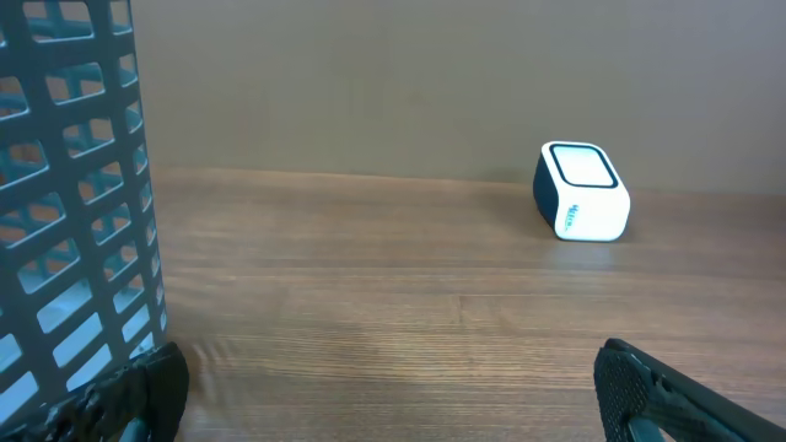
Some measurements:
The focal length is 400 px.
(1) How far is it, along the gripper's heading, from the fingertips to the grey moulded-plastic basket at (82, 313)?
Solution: 8.1 centimetres
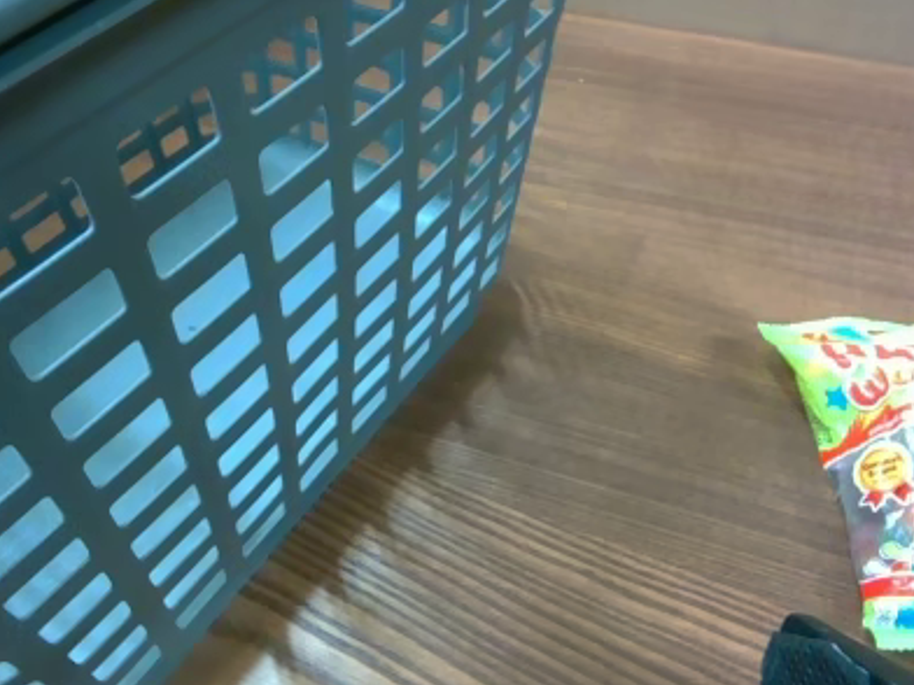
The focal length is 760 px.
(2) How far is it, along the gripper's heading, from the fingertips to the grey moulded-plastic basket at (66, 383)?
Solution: 7.7 centimetres
